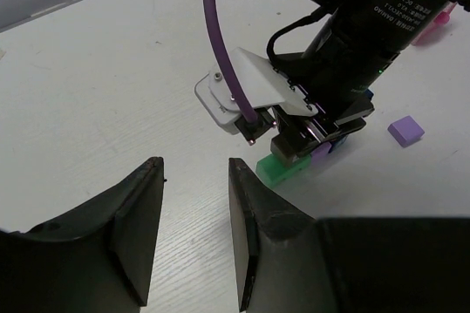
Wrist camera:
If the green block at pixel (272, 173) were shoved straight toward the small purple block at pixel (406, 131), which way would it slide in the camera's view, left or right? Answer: right
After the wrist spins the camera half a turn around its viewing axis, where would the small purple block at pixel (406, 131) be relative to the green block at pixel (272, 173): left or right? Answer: left
